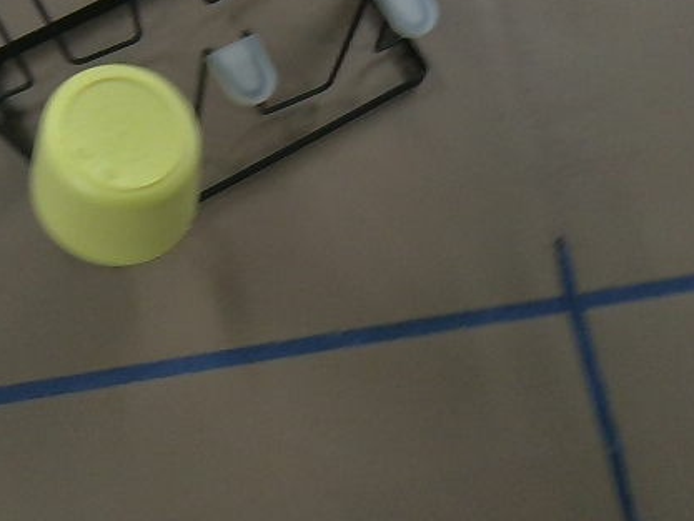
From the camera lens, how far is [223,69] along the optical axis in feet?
0.969

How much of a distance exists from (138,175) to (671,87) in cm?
34.3

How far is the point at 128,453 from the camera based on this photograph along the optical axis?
1.358 feet

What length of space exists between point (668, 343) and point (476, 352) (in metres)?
0.109

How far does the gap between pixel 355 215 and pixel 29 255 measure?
7.36 inches

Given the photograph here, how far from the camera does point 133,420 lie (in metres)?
0.417

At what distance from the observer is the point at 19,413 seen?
41.2cm

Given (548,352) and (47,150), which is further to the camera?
(548,352)

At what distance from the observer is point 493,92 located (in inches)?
18.44

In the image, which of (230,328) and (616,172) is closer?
(230,328)

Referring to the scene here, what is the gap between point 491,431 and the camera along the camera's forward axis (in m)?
0.434

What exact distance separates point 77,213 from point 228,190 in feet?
0.496

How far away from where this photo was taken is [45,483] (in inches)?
16.03

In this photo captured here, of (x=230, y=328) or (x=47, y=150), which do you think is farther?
(x=230, y=328)

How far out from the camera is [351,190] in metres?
0.450

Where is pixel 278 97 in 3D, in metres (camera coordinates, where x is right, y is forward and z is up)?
(-0.040, 0.451, 0.095)

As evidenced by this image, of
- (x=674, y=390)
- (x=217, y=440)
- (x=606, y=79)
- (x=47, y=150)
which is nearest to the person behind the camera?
(x=47, y=150)

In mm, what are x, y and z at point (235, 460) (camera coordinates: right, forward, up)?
(-61, 418, -109)

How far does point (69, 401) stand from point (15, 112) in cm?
17.0

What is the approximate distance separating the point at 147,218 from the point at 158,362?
0.145m

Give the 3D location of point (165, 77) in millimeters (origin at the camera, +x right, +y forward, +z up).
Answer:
(-106, 447, 107)

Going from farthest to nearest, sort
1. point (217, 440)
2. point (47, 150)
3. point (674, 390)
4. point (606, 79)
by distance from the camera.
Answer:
point (606, 79)
point (674, 390)
point (217, 440)
point (47, 150)

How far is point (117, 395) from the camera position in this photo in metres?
0.418
